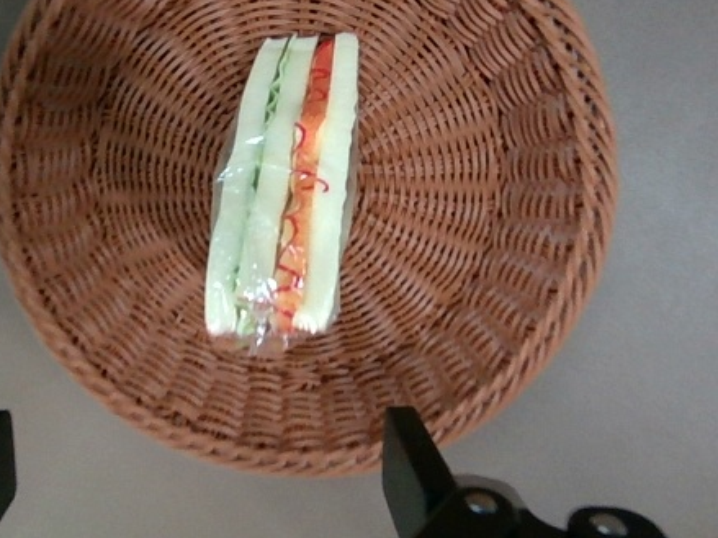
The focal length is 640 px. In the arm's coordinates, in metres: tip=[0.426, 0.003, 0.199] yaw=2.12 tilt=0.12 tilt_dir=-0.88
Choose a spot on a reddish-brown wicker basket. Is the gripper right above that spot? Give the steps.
Reddish-brown wicker basket: at (484, 208)
Spot straight below the gripper: (267, 319)
Gap right in the image ≈ 0.098 m
Gap up in the image ≈ 0.021 m
Image right, in the arm's axes = (cos(yaw), sin(yaw)) = (cos(2.12), sin(2.12)) = (-0.522, 0.853)
Image up, in the arm's axes = (-sin(yaw), cos(yaw)) = (-0.853, -0.522)
Move = gap right × image right + gap up × image up = 0.098 × (-0.522, 0.853) + 0.021 × (-0.853, -0.522) = (-0.069, 0.073) m
Goal = tip + move = (0.426, 0.003) + (-0.069, 0.073) = (0.357, 0.076) m
Distance to move = √((-0.069)² + 0.073²) = 0.100 m
Lined up (within 0.02 m)? 0.100 ≥ 0.02, so no
